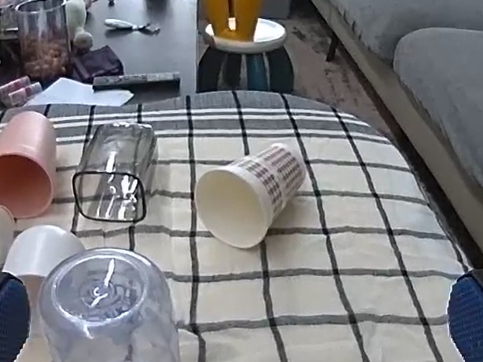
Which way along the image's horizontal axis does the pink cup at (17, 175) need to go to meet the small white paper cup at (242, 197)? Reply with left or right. Right
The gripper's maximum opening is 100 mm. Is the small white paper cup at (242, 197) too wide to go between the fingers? Nope
